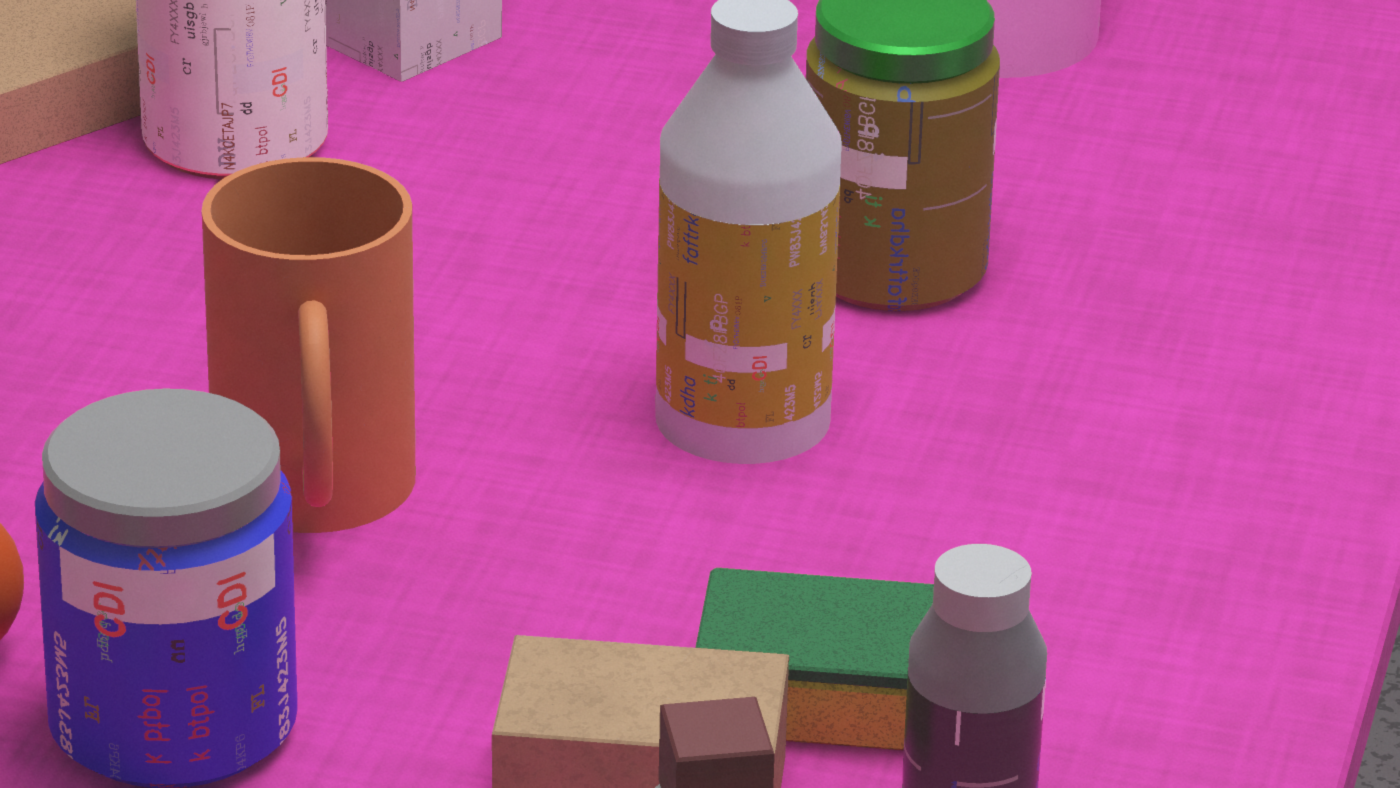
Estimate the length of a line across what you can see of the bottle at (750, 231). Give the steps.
Physical size ≈ 6.3 cm
Edges: (658, 229), (837, 233)
Size in the image = sqrt((837 - 658)^2 + (233 - 229)^2) = 179 px
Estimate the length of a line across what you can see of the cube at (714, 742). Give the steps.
Physical size ≈ 3.1 cm
Edges: (659, 742), (770, 742)
Size in the image = 770 - 659 = 111 px
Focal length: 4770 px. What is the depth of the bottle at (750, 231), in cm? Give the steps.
Distance from the camera = focal length * physical size / size in the image = 4770 * 6.3 / 179 = 167.9 cm
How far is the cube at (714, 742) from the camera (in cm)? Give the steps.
Distance from the camera = focal length * physical size / size in the image = 4770 * 3.1 / 111 = 133.2 cm
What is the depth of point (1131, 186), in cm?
189.4
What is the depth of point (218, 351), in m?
1.649
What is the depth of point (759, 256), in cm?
166.8
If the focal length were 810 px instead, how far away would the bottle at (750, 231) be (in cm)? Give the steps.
Distance from the camera = focal length * physical size / size in the image = 810 * 6.3 / 179 = 28.5 cm
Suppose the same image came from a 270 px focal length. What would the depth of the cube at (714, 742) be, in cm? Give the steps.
Distance from the camera = focal length * physical size / size in the image = 270 * 3.1 / 111 = 7.5 cm
